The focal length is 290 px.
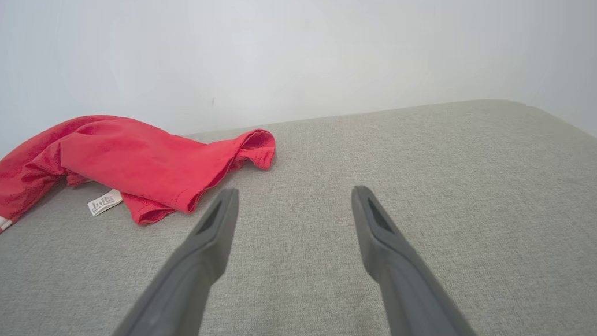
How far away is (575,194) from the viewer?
226 mm

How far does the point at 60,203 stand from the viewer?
28.3 centimetres

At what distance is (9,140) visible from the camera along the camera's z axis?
23.40 inches

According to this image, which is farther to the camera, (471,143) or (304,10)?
(304,10)

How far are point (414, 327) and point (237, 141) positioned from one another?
0.263m

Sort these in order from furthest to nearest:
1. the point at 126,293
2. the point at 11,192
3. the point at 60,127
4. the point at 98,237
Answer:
the point at 60,127 > the point at 11,192 > the point at 98,237 > the point at 126,293

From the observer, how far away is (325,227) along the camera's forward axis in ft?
0.720

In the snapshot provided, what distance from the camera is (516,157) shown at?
0.910 ft

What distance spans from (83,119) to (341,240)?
341 mm

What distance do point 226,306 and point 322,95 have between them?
1.496 ft

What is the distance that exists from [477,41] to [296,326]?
58.0cm

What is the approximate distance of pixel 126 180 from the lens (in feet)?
0.855

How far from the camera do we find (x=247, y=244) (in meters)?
0.213

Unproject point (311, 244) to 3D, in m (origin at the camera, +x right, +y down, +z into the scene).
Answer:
(0.009, 0.057, 0.208)

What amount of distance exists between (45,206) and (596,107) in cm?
97.8

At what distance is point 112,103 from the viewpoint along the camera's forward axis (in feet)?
1.830

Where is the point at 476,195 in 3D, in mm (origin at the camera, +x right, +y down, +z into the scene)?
(150, 23, 235)

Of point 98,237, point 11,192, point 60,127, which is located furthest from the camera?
point 60,127

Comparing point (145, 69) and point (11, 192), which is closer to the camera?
point (11, 192)

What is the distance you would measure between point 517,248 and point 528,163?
0.123 meters

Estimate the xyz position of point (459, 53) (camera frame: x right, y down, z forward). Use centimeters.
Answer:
(30.3, -21.6, 52.0)

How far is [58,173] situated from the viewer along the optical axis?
29.3 cm

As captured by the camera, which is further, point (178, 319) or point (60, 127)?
point (60, 127)
